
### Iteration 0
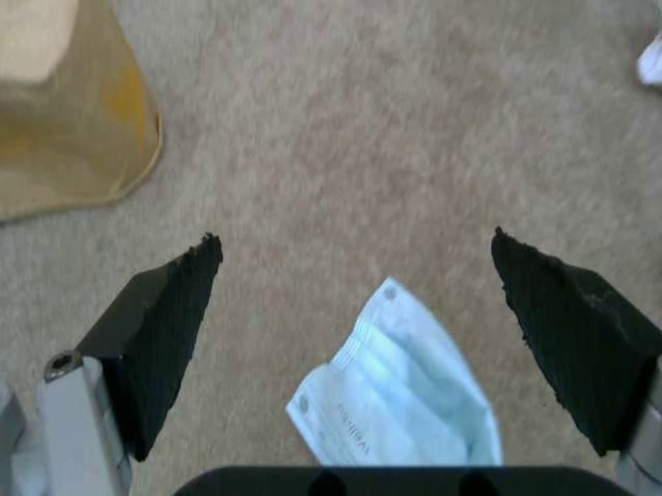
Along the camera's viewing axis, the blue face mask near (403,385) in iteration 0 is 18.4 centimeters out.
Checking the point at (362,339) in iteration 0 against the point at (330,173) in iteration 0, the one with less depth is the point at (362,339) in iteration 0.

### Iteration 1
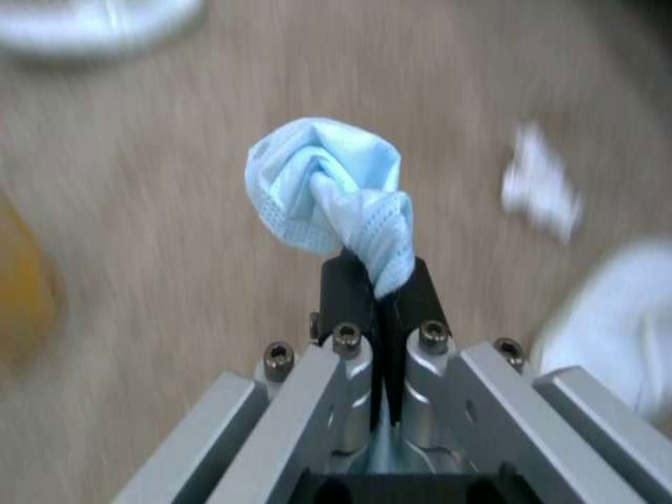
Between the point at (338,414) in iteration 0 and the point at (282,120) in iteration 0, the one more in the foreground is the point at (338,414) in iteration 0.

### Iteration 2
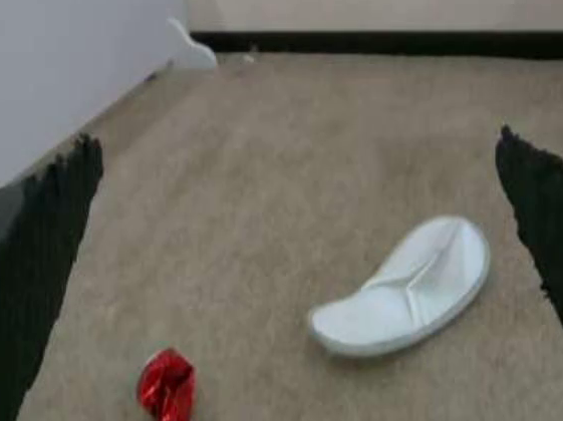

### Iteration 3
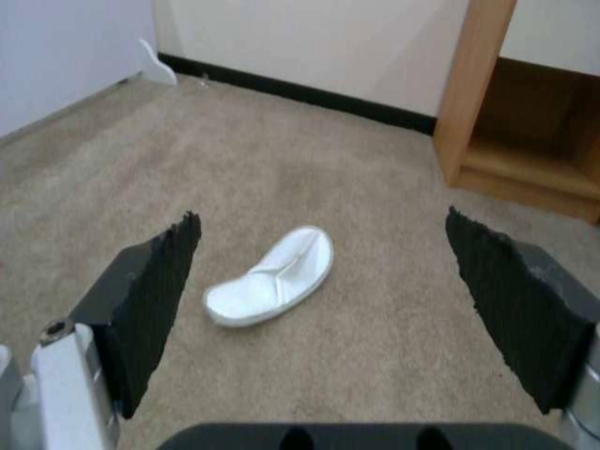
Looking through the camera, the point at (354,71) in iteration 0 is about 30.1 centimeters away.
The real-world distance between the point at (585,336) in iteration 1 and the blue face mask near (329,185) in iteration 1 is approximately 32.2 centimeters.
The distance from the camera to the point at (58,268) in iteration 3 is 51.8 centimeters.
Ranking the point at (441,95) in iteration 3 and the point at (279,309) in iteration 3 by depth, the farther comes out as the point at (441,95) in iteration 3.
